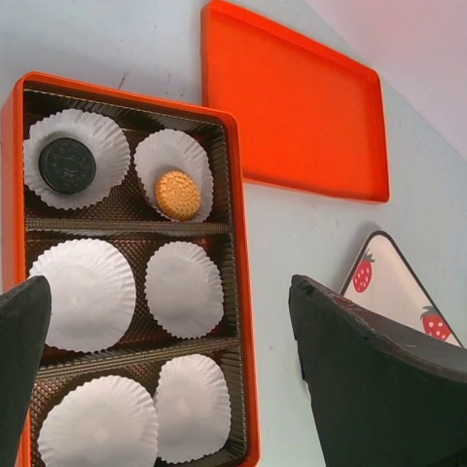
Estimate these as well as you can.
Hey, how wide's the dark cookie at [66, 158]? Give it in centimeters. Round it.
=> 5 cm
Which of the two, the strawberry-print tray at [384, 287] or the orange box at [38, 82], is further from the camera?
=> the strawberry-print tray
Distance, the dark cookie at [66, 158] to the orange box at [38, 82]? Give it in centimeters. Round it.
=> 6 cm
Give the depth of the dark cookie at [66, 158] relative to the camera. Give it in centimeters. Round it.
=> 34 cm
